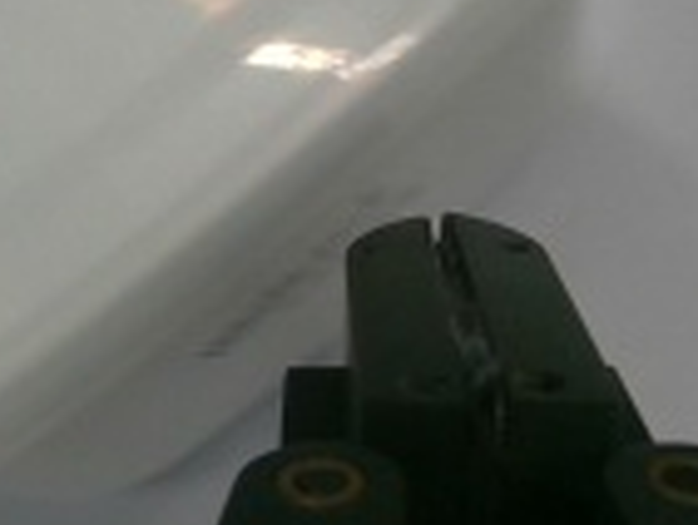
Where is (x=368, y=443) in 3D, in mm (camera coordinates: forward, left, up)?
(79, -1, -13)

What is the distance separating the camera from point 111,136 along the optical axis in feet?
0.50

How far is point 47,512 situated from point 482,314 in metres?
0.08

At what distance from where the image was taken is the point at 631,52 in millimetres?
152

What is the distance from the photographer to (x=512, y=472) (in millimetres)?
77

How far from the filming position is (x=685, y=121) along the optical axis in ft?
0.49

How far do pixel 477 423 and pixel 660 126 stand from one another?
3.28 inches

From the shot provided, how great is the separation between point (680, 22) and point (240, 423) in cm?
8.3

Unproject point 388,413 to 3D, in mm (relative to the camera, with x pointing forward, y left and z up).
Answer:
(78, -3, -11)

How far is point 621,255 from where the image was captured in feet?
0.47

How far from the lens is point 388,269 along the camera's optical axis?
10.1cm

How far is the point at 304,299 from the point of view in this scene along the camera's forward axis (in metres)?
0.14

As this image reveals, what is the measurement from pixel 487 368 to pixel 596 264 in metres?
0.07

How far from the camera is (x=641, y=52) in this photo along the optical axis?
152 mm

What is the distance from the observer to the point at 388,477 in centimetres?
7.3

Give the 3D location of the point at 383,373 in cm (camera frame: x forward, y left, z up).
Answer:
(8.2, -0.3, -0.8)
